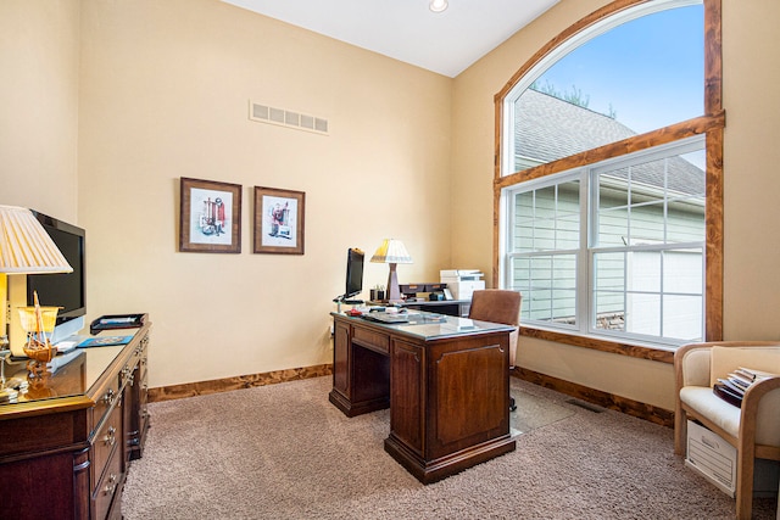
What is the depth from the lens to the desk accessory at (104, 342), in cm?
184.2
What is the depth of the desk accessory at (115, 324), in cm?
237.5
